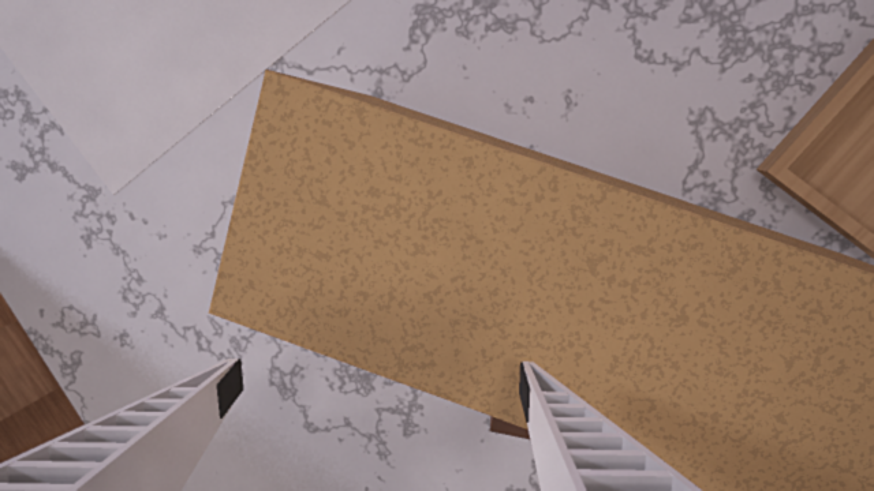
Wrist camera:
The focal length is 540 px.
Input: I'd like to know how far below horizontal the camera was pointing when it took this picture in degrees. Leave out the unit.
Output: 76
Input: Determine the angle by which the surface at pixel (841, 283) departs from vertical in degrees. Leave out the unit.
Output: 90
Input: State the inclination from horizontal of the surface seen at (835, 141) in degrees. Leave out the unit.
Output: 0
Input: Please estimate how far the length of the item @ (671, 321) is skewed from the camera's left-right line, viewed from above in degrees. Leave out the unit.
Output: 18
